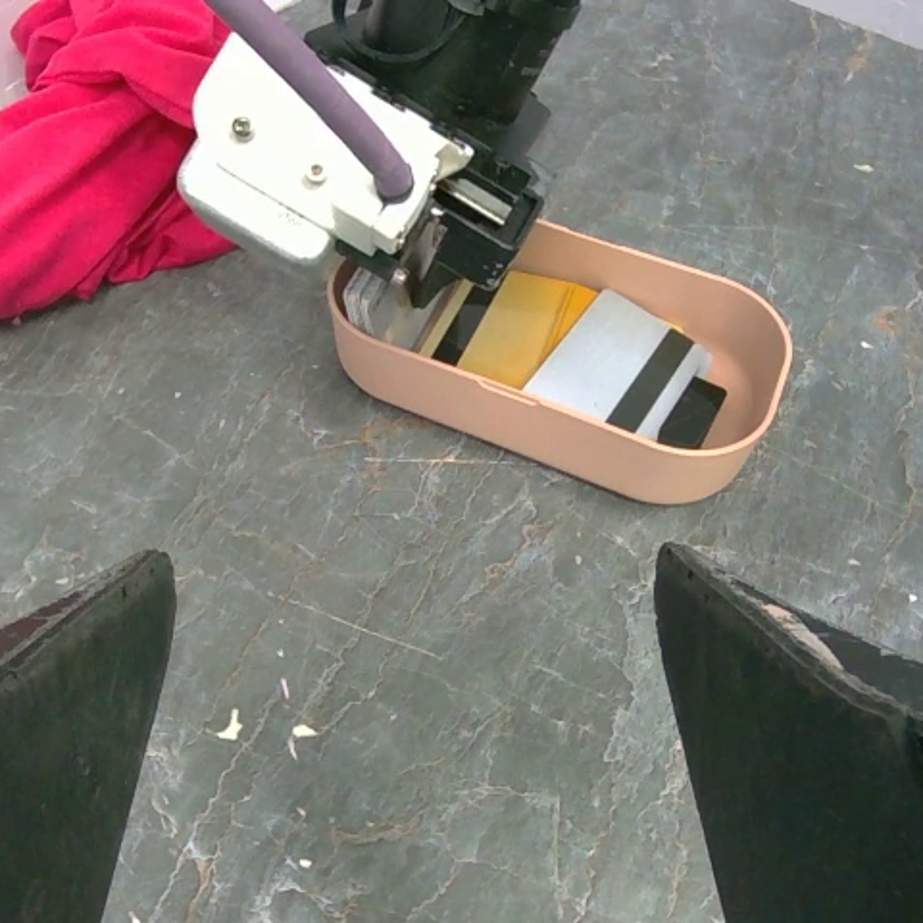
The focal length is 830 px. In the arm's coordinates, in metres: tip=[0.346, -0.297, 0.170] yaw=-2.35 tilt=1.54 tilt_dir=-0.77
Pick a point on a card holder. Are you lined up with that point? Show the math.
Card holder: pixel (633, 466)
Going straight down, the gripper lands at: (430, 809)
Offset right in the image ≈ 0.079 m
Offset up in the image ≈ 0.116 m
Image right, in the arm's axes = (cos(yaw), sin(yaw)) = (cos(-2.35), sin(-2.35)) = (-0.703, -0.711)
Image up, in the arm's axes = (-sin(yaw), cos(yaw)) = (0.711, -0.703)
Move = offset right × image right + offset up × image up = 0.079 × (-0.703, -0.711) + 0.116 × (0.711, -0.703) = (0.027, -0.138) m
Target = tip + move = (0.346, -0.297) + (0.027, -0.138) = (0.373, -0.435) m
Length of the move = √(0.027² + (-0.138)²) = 0.141 m
Lined up (within 0.02 m)? 0.141 ≥ 0.02, so no
